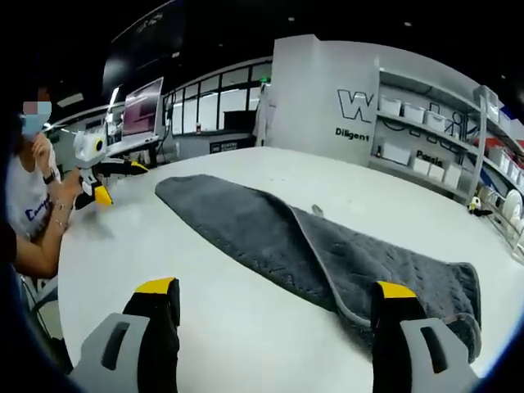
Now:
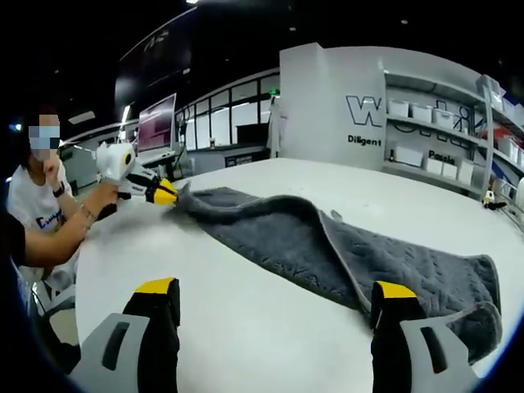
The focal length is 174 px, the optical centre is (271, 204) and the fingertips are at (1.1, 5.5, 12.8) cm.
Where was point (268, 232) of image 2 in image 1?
[245, 227]
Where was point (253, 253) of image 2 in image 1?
[229, 247]
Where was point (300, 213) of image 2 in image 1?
[280, 207]
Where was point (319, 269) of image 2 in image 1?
[296, 268]
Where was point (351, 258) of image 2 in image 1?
[329, 258]
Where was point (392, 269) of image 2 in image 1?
[372, 273]
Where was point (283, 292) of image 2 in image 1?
[259, 290]
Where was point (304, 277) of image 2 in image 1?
[280, 275]
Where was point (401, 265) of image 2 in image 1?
[381, 269]
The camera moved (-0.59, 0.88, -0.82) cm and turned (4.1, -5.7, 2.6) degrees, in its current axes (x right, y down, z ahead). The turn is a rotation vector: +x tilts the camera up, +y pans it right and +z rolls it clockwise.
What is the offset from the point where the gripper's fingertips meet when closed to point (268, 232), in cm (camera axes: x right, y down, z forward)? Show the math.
Same point in image 1: (245, 227)
Lens distortion: small
With the camera's turn undone = (245, 227) rotated by (-4.1, 5.7, -2.6) degrees = (264, 240)
Shift in y = 240 − 232 = 8 px, too small to triangulate
Depth by eye ≈ 28.1 cm
Right of the camera ≈ -0.6 cm
Down from the camera ≈ 4.7 cm
Offset = (right, down, depth) − fingertips = (-0.6, 4.7, 28.1) − (1.1, 5.5, 12.8) = (-1.7, -0.8, 15.3) cm
Between the fingers? no
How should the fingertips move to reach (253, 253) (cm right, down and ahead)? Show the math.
Same point in image 1: (229, 247)
Lens distortion: small
With the camera's turn undone = (229, 247) rotated by (-4.1, 5.7, -2.6) degrees = (249, 261)
Shift in y = 261 − 253 = 8 px, too small to triangulate
Depth by eye ≈ 23.7 cm
Right of the camera ≈ -2.6 cm
Down from the camera ≈ 6.9 cm
Offset = (right, down, depth) − fingertips = (-2.6, 6.9, 23.7) − (1.1, 5.5, 12.8) = (-3.7, 1.4, 10.9) cm
Between the fingers? no
